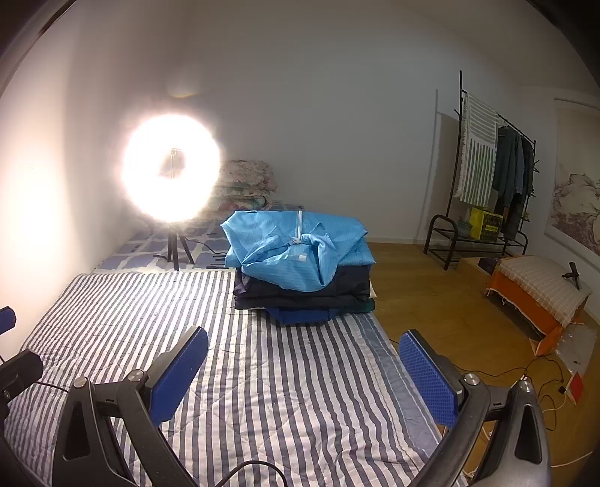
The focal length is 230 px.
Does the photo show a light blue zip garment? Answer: yes
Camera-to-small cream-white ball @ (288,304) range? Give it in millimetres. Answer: I can't tell, because I don't see any small cream-white ball.
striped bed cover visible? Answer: yes
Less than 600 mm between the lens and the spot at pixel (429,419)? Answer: yes
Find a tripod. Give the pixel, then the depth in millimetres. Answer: (173,169), 567 mm
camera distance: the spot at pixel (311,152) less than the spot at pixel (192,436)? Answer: no
